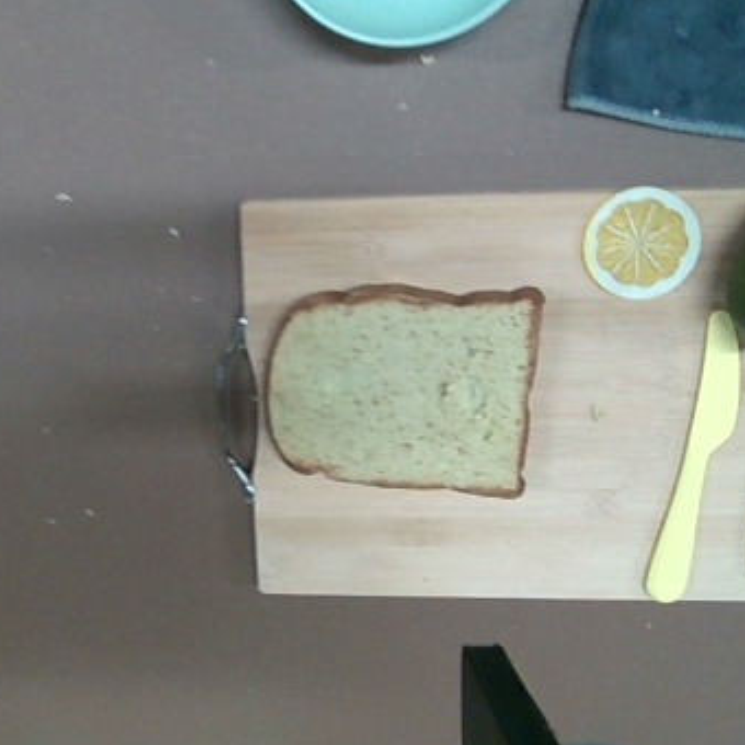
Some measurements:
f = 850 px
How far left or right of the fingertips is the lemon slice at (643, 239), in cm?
20.4 centimeters to the right
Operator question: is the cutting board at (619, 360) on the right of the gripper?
yep
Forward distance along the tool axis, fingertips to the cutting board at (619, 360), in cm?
approx. 29.3 centimeters
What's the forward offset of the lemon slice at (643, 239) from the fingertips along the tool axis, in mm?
approx. 278 millimeters
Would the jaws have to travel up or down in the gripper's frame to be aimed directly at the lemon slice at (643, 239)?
up
